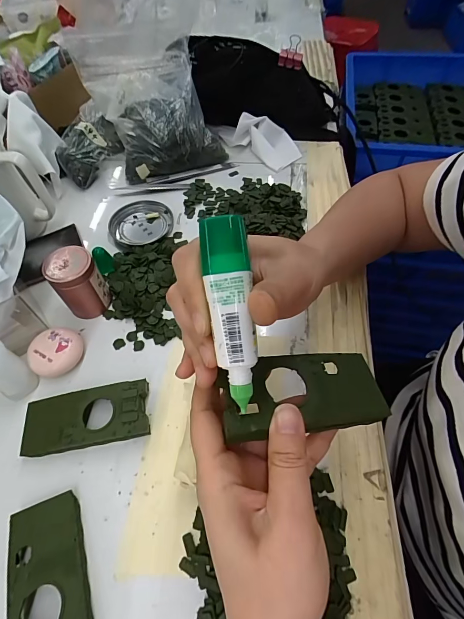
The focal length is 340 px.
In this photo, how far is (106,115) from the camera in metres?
0.47

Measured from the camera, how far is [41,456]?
0.28 meters

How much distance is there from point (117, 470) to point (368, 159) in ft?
1.85

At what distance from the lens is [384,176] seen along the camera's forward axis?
0.36 m

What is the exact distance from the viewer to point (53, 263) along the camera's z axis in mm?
314

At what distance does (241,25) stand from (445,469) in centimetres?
81.1

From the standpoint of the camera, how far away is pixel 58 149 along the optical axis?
0.49 metres

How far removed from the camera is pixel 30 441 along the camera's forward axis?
0.28 metres

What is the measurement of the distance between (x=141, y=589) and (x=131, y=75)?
0.56 meters

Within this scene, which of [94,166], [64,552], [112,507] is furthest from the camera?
[94,166]

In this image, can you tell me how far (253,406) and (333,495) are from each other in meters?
0.13

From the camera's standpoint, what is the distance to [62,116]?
0.58 meters

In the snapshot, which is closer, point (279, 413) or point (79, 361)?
point (279, 413)

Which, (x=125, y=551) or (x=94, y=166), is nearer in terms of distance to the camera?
(x=125, y=551)

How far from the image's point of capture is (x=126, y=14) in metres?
0.46

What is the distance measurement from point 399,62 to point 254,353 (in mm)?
859

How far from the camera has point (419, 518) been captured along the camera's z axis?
29.4cm

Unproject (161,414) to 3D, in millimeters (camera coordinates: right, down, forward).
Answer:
(-63, 93, 298)

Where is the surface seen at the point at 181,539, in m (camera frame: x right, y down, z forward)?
(-0.037, 0.168, 0.247)

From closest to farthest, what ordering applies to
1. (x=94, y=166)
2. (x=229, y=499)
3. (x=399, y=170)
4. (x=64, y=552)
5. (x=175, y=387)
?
(x=229, y=499) < (x=64, y=552) < (x=175, y=387) < (x=399, y=170) < (x=94, y=166)

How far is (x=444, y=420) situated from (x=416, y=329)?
0.33m

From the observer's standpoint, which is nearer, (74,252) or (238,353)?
(238,353)

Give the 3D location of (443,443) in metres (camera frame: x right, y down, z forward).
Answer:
(0.168, 0.107, 0.268)
